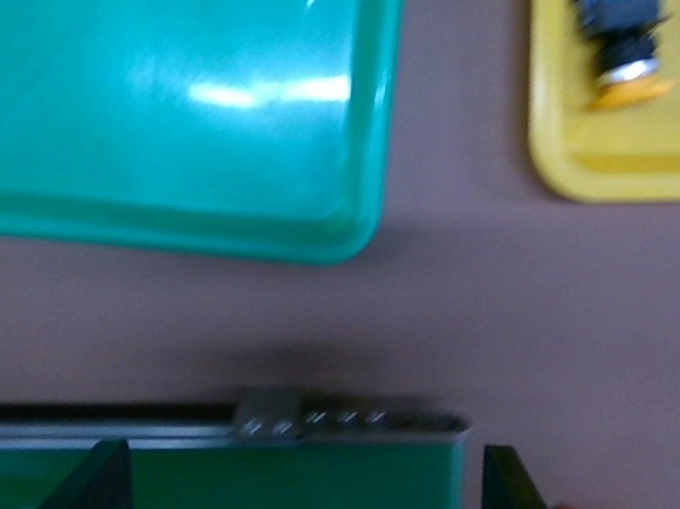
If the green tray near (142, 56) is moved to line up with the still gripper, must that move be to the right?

yes

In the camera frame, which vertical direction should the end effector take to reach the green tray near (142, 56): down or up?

up

